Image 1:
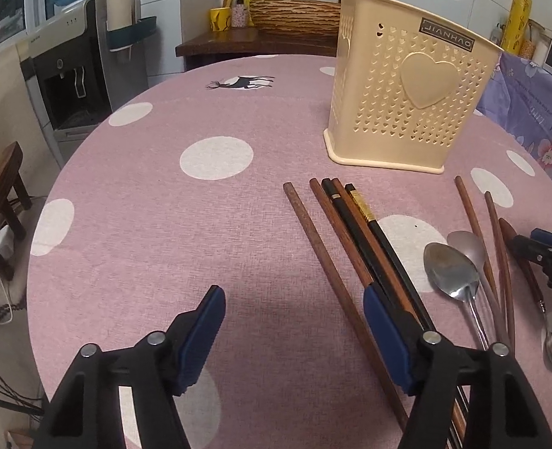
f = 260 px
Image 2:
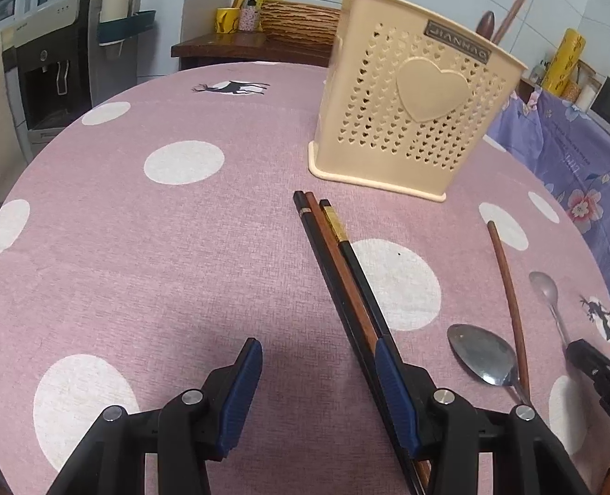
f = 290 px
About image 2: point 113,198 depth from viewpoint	7 in
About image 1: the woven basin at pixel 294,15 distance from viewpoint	22 in
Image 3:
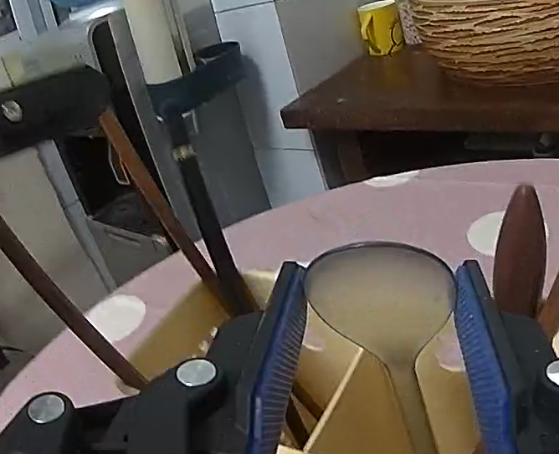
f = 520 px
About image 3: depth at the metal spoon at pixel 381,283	5 in
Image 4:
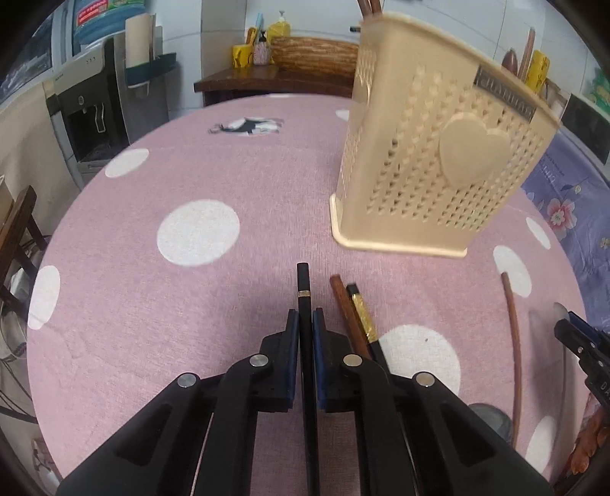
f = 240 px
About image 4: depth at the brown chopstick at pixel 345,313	5 in
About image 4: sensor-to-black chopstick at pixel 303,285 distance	5 in
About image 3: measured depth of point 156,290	20 in
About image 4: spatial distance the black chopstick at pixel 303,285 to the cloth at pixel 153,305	4 in
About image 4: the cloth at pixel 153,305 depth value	5 in
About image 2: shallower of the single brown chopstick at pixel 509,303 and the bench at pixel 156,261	the bench
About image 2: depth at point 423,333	6 in
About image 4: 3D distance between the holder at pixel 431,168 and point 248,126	11 in
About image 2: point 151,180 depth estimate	8 in
